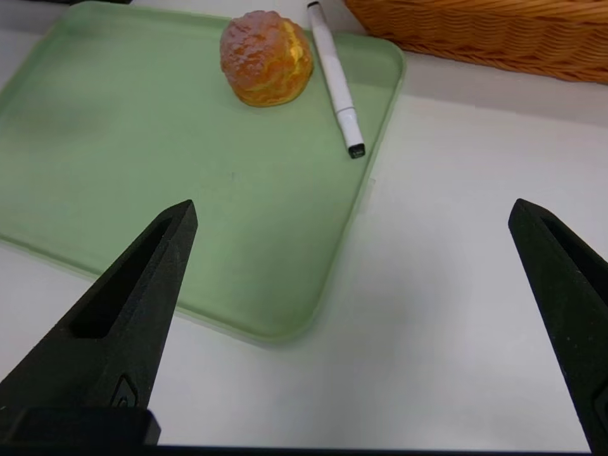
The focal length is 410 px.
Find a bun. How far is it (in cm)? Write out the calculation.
Pixel: (266, 59)
Opposite edges: (222, 69), (309, 46)
Apparent size = sqrt((309 - 222)^2 + (69 - 46)^2) = 90 px
True size ≈ 7.4 cm
Distance = focal length * true size / apparent size = 410 * 7.4 / 90 = 33.7 cm
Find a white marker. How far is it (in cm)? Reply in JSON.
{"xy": [322, 37], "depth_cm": 34.1}
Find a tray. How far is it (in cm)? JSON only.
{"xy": [117, 133], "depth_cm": 37.0}
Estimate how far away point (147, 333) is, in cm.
8.5
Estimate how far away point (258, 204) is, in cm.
31.7
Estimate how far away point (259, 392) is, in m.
0.264
